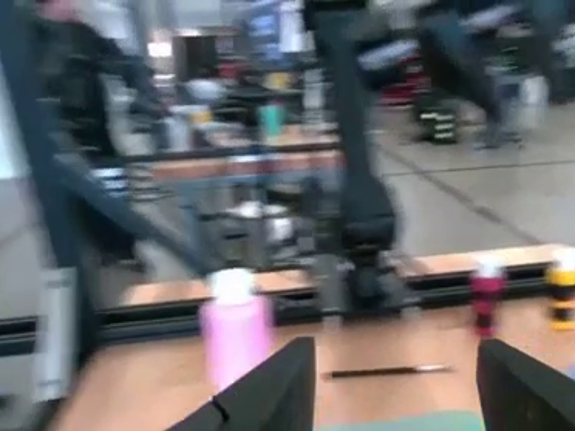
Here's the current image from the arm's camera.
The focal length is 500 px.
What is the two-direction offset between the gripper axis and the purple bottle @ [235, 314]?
Move the gripper 10.7 centimeters to the left and 11.7 centimeters down.
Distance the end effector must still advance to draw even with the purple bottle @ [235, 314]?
27.0 centimeters or so.
